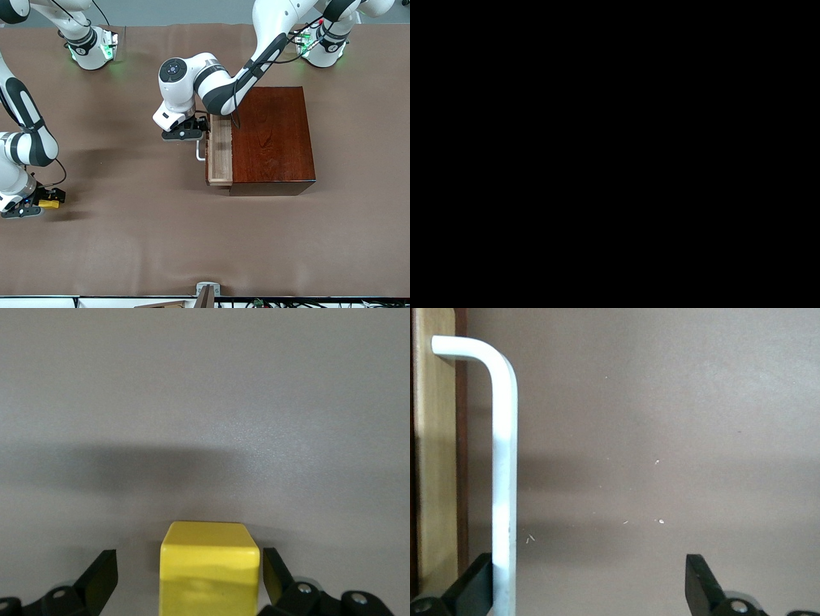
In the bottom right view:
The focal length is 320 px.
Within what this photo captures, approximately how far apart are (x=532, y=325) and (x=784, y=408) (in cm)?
22.9

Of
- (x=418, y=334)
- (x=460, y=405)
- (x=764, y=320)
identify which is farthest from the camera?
(x=764, y=320)

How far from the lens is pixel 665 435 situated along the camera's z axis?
27.5 centimetres

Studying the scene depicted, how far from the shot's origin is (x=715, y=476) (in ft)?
0.915

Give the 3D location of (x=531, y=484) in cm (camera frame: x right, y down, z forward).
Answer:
(-7.5, 2.0, 28.2)

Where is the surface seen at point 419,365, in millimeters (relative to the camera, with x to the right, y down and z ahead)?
(-82, -41, 129)

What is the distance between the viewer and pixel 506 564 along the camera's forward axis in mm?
136

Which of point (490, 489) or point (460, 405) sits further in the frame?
point (490, 489)

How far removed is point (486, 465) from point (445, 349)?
162mm

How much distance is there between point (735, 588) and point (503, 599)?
22.8 centimetres

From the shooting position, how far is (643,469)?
0.279m

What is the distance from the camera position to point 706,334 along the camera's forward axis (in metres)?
0.264

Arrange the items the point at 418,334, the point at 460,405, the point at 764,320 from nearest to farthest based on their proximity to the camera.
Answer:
the point at 418,334, the point at 460,405, the point at 764,320

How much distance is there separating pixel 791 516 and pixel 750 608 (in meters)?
0.210

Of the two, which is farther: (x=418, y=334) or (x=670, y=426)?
(x=670, y=426)

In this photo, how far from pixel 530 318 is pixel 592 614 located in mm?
273

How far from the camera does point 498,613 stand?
0.454 ft

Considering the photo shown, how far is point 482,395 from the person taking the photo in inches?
10.73

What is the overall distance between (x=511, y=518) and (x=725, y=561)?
22.2 cm

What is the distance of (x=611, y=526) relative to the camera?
11.24 inches

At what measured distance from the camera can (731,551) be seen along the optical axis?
287 millimetres

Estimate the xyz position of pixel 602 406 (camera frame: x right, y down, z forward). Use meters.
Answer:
(-0.011, -0.048, 0.273)

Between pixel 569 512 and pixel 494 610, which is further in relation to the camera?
pixel 569 512
